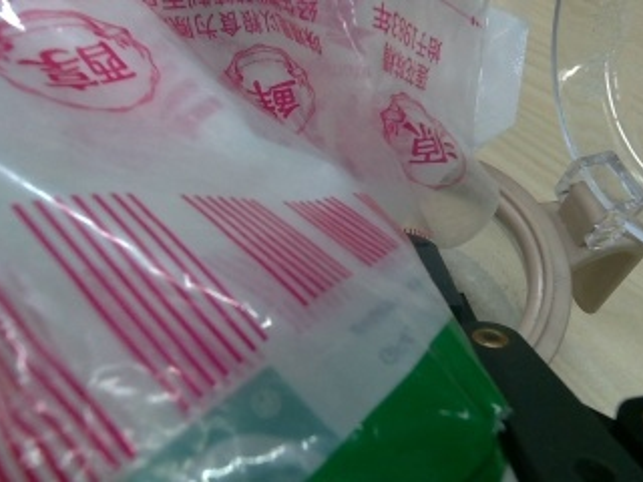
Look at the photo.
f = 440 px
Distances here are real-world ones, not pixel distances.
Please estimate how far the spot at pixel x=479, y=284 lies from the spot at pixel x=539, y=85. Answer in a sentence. The real-world distance between the spot at pixel x=479, y=284 and the spot at pixel x=539, y=85 is approximately 13.8 centimetres.
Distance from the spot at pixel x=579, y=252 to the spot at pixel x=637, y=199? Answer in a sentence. The segment joining the spot at pixel x=637, y=199 and the spot at pixel x=579, y=252 has a length of 1.7 centimetres.
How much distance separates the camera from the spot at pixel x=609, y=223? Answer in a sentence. The camera sees the spot at pixel x=609, y=223 at a depth of 9.9 centimetres.
